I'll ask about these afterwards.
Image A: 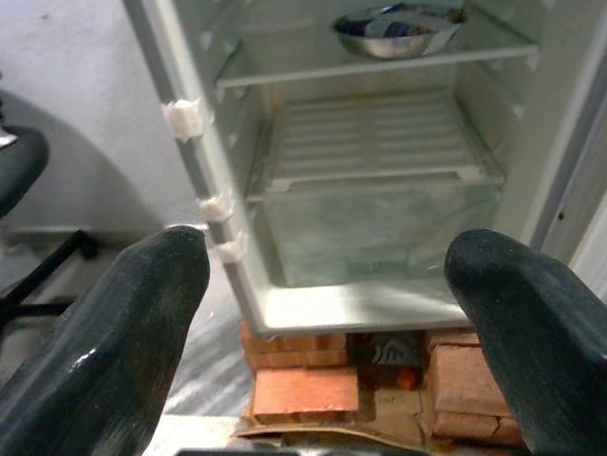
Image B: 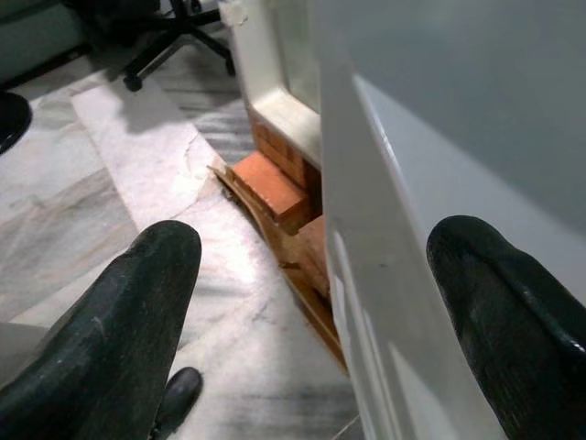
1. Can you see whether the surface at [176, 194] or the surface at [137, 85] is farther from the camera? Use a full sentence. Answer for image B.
Of the surface at [176, 194] and the surface at [137, 85], the one with the larger depth is the surface at [137, 85].
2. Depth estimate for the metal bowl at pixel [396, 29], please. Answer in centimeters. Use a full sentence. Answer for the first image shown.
The z-distance from the camera to the metal bowl at pixel [396, 29] is 44.2 centimeters.
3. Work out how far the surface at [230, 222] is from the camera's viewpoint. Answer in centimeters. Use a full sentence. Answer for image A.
The distance from the camera to the surface at [230, 222] is 51.5 centimeters.
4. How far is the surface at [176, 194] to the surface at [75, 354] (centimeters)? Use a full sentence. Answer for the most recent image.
Taking depth into account, the surface at [176, 194] and the surface at [75, 354] are 97.4 centimeters apart.
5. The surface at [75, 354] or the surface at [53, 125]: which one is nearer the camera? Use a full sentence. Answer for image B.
Of the surface at [75, 354] and the surface at [53, 125], the one in front from the camera's view is the surface at [75, 354].
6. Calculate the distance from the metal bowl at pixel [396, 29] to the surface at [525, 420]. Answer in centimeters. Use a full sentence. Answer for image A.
As the crow flies, the metal bowl at pixel [396, 29] to the surface at [525, 420] is 45.4 centimeters.
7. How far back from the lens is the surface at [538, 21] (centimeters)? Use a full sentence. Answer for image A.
The surface at [538, 21] is at a depth of 43.7 centimeters.
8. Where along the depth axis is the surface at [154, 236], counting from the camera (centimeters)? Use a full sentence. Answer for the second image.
The estimated depth of the surface at [154, 236] from the camera is 8.5 centimeters.
